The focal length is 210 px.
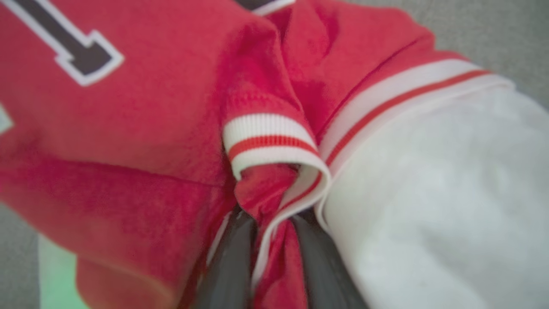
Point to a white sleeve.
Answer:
(429, 193)

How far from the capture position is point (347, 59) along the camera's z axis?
0.283ft
